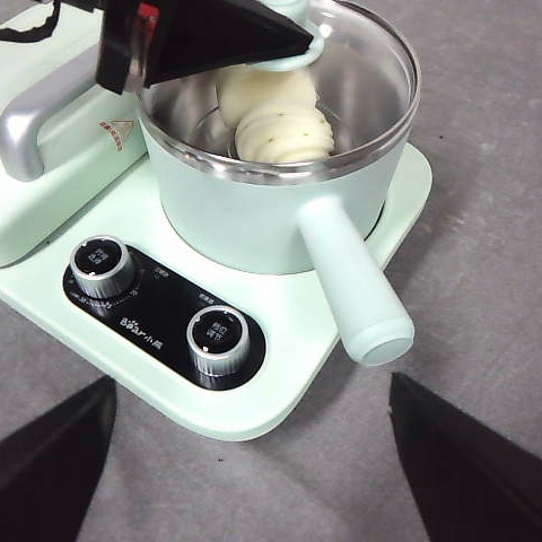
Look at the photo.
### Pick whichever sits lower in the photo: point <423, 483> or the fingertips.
Point <423, 483>

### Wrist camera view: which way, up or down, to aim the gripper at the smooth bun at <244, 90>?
Up

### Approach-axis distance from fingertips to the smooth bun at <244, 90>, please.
224 millimetres

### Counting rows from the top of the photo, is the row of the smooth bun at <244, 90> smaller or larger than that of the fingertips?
Smaller

